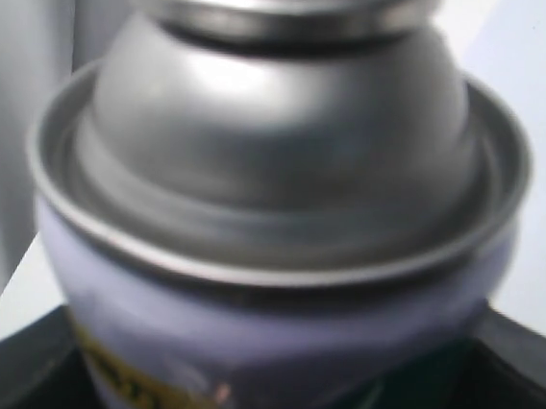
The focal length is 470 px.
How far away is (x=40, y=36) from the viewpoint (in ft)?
2.049

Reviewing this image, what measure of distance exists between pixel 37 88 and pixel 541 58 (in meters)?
0.640

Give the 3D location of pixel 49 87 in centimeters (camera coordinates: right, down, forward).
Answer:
(-32.1, -16.8, 66.9)

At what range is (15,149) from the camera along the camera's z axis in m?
0.685

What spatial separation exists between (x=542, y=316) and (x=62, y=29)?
2.148 feet

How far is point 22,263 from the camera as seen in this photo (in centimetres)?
52.2

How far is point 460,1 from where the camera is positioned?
26.1 cm

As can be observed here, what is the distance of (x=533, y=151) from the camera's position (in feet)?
0.720

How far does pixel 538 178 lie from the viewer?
0.216 metres

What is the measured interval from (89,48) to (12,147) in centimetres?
18.3

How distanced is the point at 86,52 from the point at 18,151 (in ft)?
0.581

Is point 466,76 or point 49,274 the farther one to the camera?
point 49,274

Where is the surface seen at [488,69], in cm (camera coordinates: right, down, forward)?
(10.8, -6.8, 23.8)

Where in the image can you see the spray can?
(272, 256)

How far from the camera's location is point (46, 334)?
0.080 m

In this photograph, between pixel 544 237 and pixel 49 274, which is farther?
pixel 49 274

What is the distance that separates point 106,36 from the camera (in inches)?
27.00
